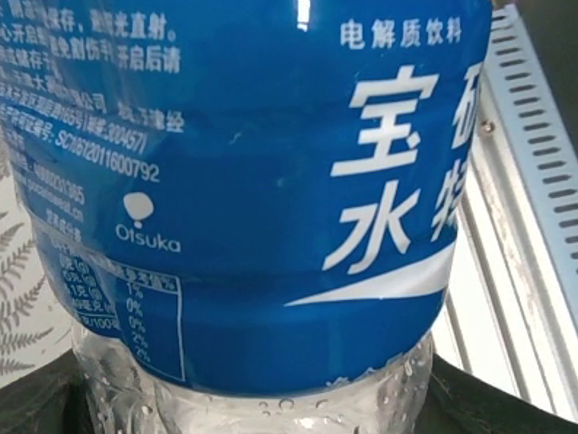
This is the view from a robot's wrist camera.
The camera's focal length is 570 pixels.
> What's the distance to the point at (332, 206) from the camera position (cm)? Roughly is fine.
6 cm
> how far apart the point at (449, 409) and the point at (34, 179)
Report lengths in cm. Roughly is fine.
7 cm
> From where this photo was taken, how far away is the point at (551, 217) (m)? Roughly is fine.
0.40 m
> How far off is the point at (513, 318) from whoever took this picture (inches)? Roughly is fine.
15 in
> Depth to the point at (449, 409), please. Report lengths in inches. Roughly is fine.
3 in
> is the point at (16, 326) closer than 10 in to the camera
no
